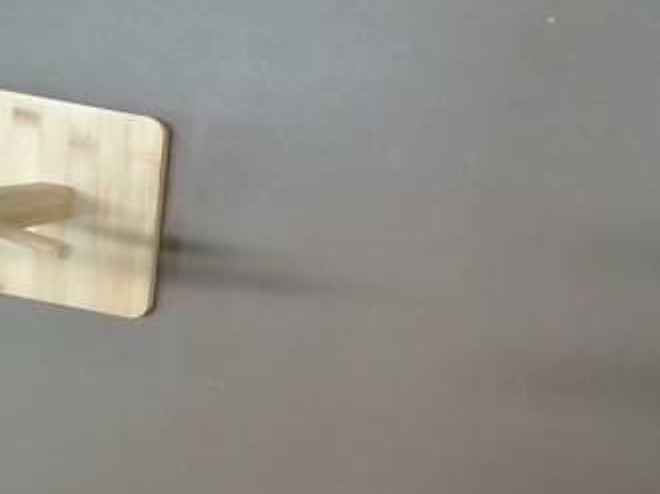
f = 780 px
[request] the camera and the point at 565,160 less than 100 centimetres apart? Return a boolean.
[reply] True
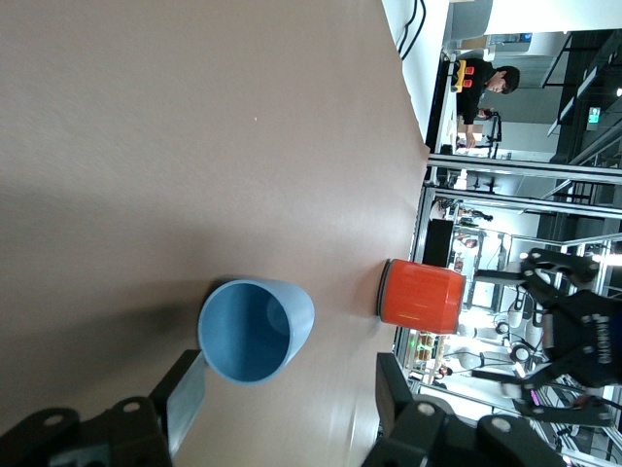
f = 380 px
[request] the camera and the point at 240,406 less than 20 centimetres apart? Return a boolean.
[reply] False
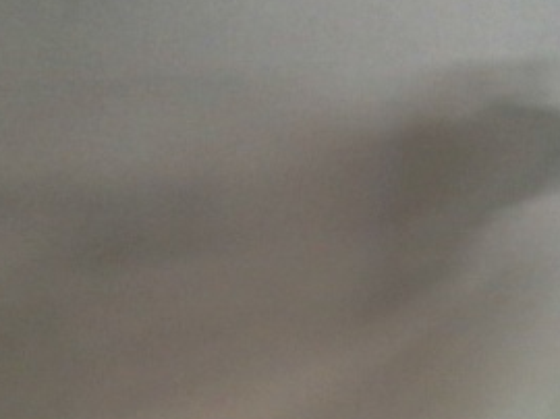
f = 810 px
[request] the camera and the point at 420,388 less than 40 centimetres apart? Return a boolean.
[reply] False
